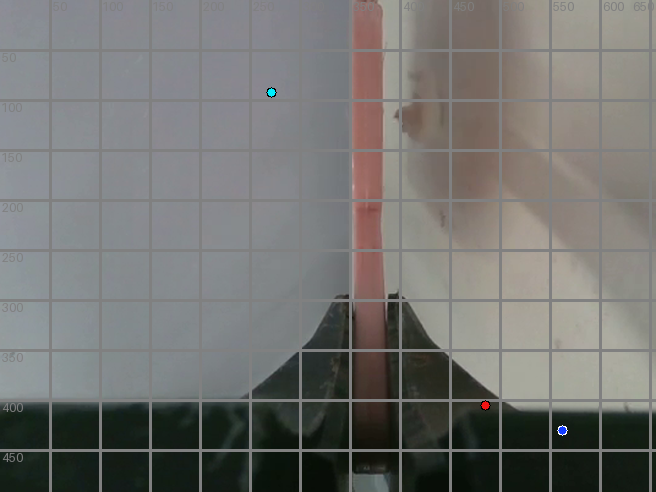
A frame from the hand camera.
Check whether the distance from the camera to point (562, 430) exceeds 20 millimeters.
yep
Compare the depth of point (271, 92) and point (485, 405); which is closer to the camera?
point (485, 405)
